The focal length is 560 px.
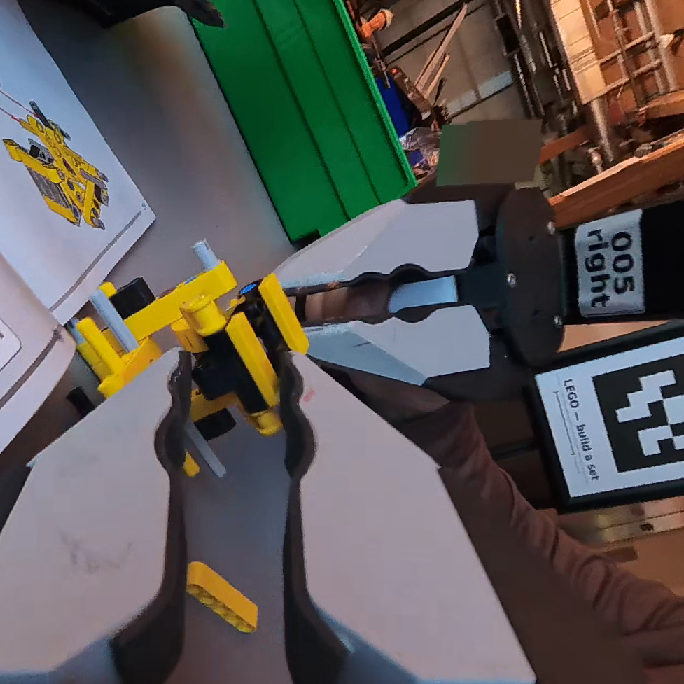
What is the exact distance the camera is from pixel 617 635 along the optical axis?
0.071 m

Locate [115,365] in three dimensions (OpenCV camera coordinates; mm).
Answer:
(-61, 7, 142)

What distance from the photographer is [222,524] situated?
20.9cm

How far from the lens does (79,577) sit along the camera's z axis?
67mm

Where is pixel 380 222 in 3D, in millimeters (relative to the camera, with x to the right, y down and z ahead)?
(10, -38, 198)

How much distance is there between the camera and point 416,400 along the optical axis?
32.4 centimetres

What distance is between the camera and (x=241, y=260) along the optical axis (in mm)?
352

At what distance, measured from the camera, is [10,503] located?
0.076 meters

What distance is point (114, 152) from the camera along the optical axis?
0.817ft

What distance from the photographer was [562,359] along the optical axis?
0.906 metres

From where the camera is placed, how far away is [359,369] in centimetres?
19.3
